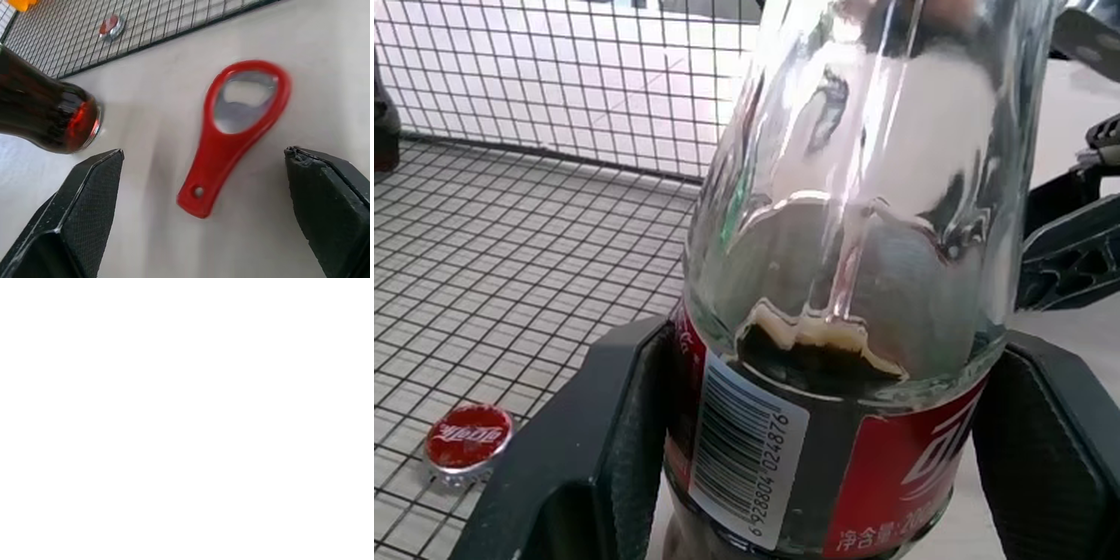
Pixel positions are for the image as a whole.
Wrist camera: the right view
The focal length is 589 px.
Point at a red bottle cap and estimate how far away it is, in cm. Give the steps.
Pixel: (467, 437)
Opposite edges: (441, 480), (490, 404)
Apparent size = sqrt((490 - 441)^2 + (480 - 404)^2) = 90 px
Real size ≈ 2.6 cm
Distance = focal length * real size / apparent size = 589 * 2.6 / 90 = 17.0 cm
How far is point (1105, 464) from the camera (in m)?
0.063
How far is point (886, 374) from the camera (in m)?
0.068
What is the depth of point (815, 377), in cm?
6.8
